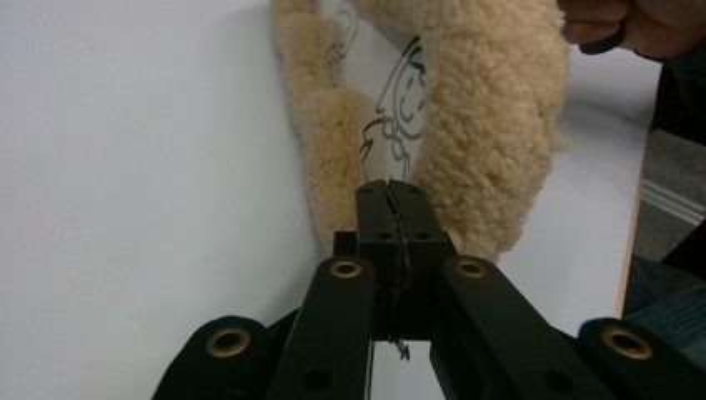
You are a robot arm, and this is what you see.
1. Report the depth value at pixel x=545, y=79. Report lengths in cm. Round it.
Its depth is about 10 cm.
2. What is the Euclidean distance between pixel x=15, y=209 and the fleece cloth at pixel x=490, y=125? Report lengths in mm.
About 219 mm apart.
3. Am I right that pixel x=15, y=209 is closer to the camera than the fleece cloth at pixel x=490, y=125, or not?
no
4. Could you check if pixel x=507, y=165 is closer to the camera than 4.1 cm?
no
